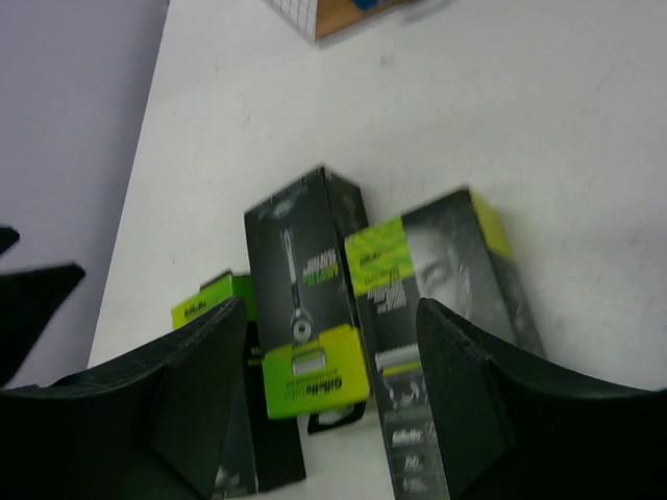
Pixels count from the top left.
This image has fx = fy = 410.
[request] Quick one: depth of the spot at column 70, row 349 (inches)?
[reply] 25.9 inches.
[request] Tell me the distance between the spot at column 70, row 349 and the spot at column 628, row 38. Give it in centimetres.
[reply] 79.1 centimetres.
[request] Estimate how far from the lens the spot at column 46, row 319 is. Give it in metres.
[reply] 0.232 metres.
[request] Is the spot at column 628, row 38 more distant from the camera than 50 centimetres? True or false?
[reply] False.
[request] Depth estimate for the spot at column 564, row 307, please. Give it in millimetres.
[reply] 254 millimetres.
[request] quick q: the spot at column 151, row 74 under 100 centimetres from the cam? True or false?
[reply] True.
